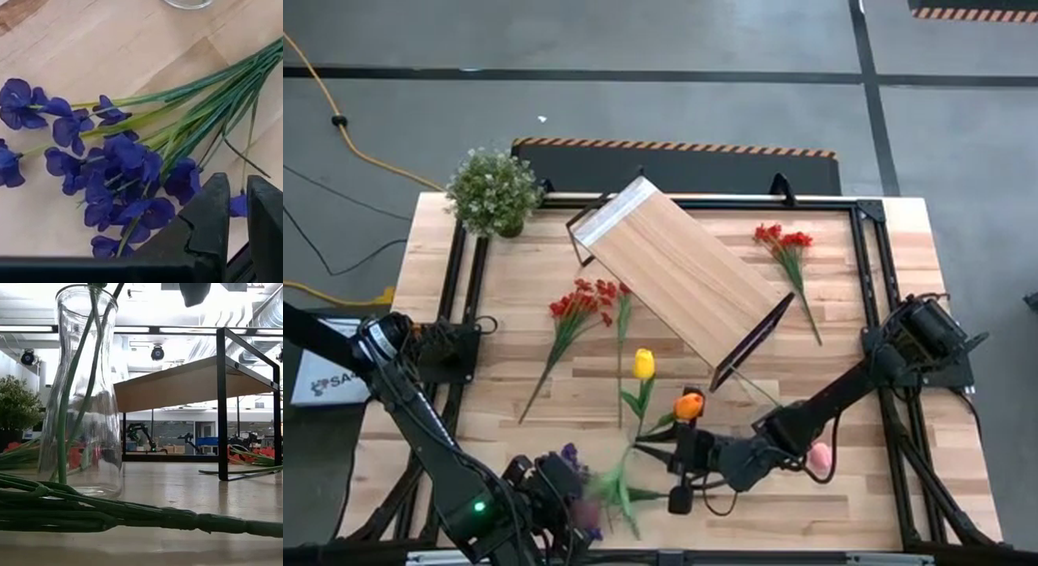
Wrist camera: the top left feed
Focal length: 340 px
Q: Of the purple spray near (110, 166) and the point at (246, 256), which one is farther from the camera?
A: The point at (246, 256)
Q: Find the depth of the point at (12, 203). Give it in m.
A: ~0.227 m
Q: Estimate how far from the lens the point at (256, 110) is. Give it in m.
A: ~0.238 m
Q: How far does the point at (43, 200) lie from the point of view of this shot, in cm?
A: ~22.8 cm
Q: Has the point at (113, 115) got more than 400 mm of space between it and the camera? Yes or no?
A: No
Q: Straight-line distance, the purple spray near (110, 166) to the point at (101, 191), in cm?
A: ~1.3 cm
